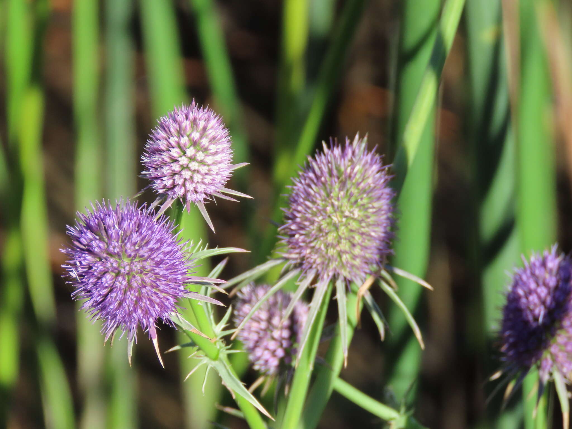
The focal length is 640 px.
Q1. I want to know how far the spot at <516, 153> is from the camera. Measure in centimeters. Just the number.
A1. 10.6

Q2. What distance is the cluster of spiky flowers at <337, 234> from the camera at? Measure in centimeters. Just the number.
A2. 8.5

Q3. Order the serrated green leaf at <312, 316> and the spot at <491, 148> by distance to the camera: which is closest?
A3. serrated green leaf at <312, 316>

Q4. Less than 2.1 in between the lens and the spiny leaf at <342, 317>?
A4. no

